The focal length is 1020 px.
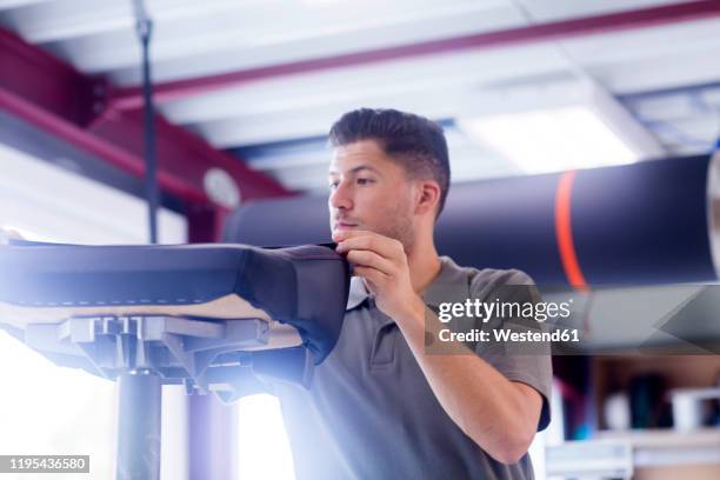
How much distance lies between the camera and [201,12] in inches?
102

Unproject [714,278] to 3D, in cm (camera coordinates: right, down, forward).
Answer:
(77, 8, 221)

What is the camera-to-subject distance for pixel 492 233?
7.43 feet

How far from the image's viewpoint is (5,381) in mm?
2295

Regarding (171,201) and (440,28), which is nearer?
(440,28)

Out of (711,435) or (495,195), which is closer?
(495,195)

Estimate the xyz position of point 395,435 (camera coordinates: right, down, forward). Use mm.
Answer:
(47, 258, 1344)

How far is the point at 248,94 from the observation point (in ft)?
10.2

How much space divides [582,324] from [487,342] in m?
0.22

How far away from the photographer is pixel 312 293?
0.92m

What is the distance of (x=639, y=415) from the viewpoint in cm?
552

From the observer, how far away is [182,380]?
39.3 inches

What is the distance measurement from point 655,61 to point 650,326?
1.55 metres

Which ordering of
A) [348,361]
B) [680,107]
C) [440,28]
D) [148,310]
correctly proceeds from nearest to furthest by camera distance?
[148,310], [348,361], [440,28], [680,107]

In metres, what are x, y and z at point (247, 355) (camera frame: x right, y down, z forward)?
(-0.11, 0.12, 1.02)

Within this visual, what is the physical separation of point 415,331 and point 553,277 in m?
1.16

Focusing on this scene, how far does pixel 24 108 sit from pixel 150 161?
0.85 metres

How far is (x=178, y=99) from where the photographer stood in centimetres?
309

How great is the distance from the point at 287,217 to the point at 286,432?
3.61ft

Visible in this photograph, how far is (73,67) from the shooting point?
2.88m

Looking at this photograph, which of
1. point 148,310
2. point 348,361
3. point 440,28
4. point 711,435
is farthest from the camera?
point 711,435

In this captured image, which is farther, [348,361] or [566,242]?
[566,242]

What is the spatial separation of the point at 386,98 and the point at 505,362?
1.92 m
